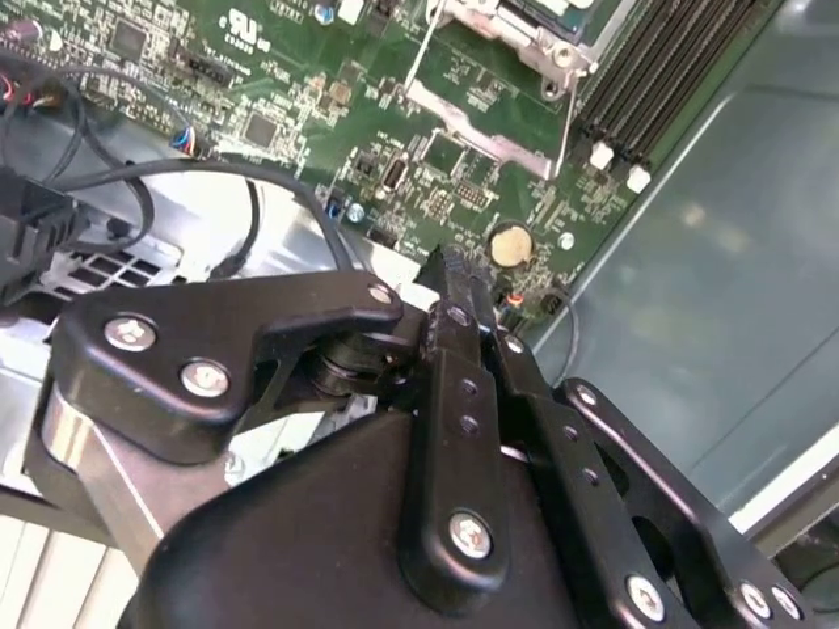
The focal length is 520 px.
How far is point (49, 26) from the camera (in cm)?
19.9
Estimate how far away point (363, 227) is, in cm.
24.3
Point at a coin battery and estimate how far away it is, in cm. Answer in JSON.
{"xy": [510, 241], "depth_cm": 24.2}
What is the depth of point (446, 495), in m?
0.065
